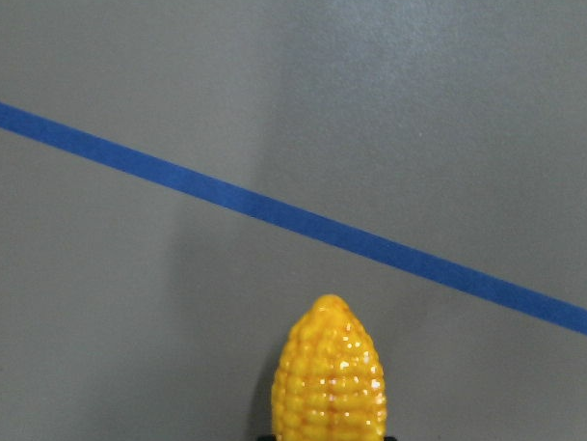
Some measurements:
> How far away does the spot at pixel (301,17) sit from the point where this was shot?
Roughly 18 centimeters.
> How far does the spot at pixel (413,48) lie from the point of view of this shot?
Looks like 18 centimeters.
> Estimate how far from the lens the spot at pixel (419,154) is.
Somewhere near 18 centimeters.
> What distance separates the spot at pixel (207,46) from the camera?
I'd say 18 centimeters.
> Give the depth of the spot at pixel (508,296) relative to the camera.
Roughly 19 centimeters.
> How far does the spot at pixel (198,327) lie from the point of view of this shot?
Depth: 19 centimeters.
